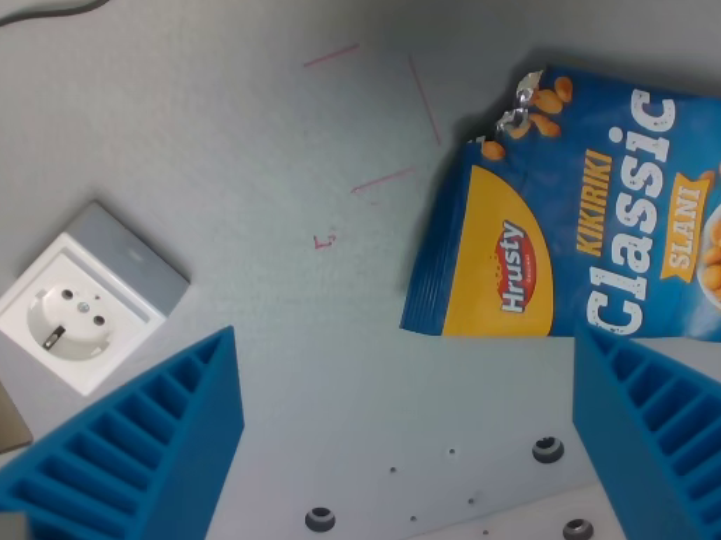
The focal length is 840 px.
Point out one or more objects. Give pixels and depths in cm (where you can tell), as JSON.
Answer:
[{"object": "white wall socket", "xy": [79, 307], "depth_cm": 42.3}, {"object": "black cable", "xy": [46, 13]}, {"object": "grey table", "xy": [268, 190], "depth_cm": 43.1}]

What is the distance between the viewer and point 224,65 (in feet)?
1.333

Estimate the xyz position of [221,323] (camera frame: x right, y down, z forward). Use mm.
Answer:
(-75, 29, 461)

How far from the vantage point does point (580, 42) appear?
0.398 metres

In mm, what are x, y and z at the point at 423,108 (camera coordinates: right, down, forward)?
(31, -79, 412)

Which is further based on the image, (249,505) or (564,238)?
(249,505)

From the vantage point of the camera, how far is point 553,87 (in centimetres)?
37.8

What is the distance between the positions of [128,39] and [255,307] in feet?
0.482

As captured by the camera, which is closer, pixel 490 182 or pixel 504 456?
pixel 490 182

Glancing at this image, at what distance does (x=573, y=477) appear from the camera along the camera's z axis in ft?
1.617

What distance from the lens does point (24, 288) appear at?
412 millimetres

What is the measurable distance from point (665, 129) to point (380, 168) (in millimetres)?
136

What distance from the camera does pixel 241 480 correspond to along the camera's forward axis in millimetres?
499

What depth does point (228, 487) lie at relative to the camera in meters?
0.501

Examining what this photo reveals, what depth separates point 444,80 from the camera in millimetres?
407

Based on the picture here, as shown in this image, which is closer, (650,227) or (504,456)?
(650,227)

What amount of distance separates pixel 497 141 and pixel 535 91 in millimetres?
28

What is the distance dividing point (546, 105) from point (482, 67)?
0.136 feet
